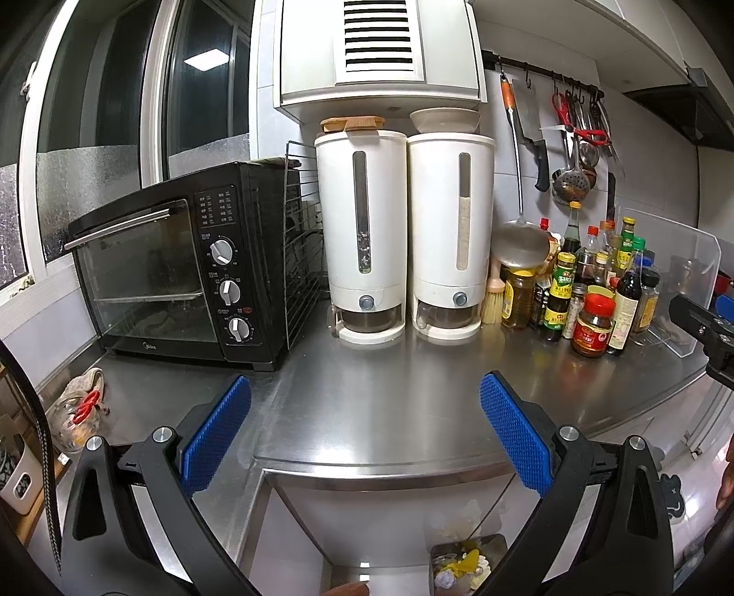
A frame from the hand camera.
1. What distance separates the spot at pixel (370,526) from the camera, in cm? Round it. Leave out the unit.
41
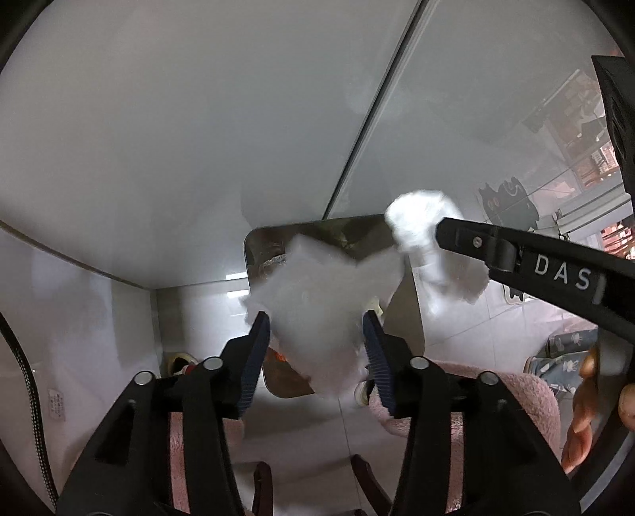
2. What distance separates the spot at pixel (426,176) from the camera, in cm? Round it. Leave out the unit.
22
